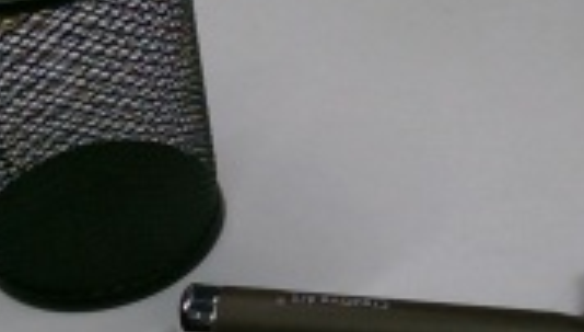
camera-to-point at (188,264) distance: 22.1 cm.
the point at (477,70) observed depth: 31.2 cm.
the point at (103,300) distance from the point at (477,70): 18.8 cm.
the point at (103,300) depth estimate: 20.9 cm.
